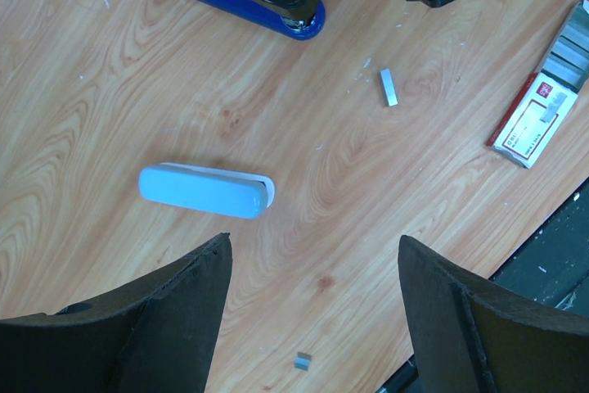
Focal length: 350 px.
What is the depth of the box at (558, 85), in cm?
28.0
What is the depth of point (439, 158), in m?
0.306
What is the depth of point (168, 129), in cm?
30.7
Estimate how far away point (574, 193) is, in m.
0.309
